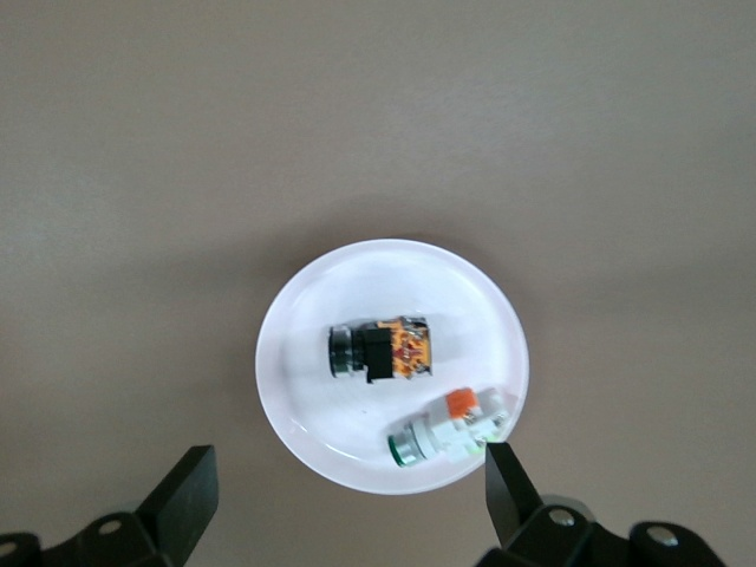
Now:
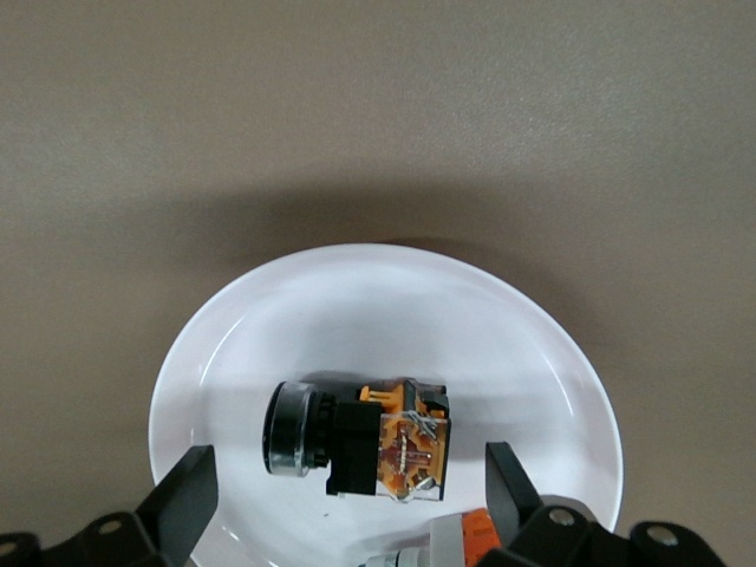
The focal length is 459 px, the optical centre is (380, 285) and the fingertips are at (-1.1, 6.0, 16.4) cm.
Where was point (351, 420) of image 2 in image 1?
[375, 336]
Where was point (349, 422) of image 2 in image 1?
[373, 338]
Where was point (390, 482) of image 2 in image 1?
[401, 370]
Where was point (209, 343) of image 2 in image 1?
[284, 312]
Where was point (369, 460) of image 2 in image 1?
[387, 358]
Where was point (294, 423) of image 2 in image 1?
[345, 346]
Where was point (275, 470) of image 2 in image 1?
[337, 375]
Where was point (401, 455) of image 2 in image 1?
[405, 353]
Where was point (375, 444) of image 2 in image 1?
[389, 347]
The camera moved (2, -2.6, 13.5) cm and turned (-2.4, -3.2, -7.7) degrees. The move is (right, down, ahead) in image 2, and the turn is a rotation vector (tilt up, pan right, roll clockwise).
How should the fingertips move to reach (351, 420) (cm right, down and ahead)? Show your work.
Same point in image 1: (375, 336)
Lens distortion: small
Without the rotation = (375, 336) rotated by (2.4, 3.2, 7.7) degrees = (395, 317)
Disparity in y = 317 - 420 = -103 px
Pixels from centre = 317 - 285 = 32 px
Depth = (focal length × move down - pixels from centre × move ahead) / disparity = (459 × (-2.6) - 32 × 13.5) / (-103) = (-1193.4 - 432) / (-103) = -1625.4 / (-103) = 15.8 cm
Right of the camera = (x - centre x) × depth / focal length = (351 - 380) × 15.8 / 459 = -1.0 cm
Down from the camera = (y - centre y) × depth / focal length = (420 - 285) × 15.8 / 459 = 4.6 cm
From the fingertips = (right, down, depth) - fingertips = (-1.0, 4.6, 15.8) - (-1.1, 6.0, 16.4) = (0.1, -1.4, -0.6) cm
Between the fingers? maybe
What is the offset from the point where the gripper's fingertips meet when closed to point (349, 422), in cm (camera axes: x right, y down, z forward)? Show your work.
Same point in image 1: (373, 338)
Lens distortion: small
Without the rotation = (373, 338) rotated by (2.4, 3.2, 7.7) degrees = (393, 319)
Disparity in y = 319 - 422 = -103 px
Pixels from centre = 319 - 285 = 34 px
Depth = (focal length × move down - pixels from centre × move ahead) / disparity = (459 × (-2.6) - 34 × 13.5) / (-103) = (-1193.4 - 459) / (-103) = -1652.4 / (-103) = 16.0 cm
Right of the camera = (x - centre x) × depth / focal length = (349 - 380) × 16.0 / 459 = -1.1 cm
Down from the camera = (y - centre y) × depth / focal length = (422 - 285) × 16.0 / 459 = 4.8 cm
From the fingertips = (right, down, depth) - fingertips = (-1.1, 4.8, 16.0) - (-1.1, 6.0, 16.4) = (0.0, -1.2, -0.4) cm
Between the fingers? maybe
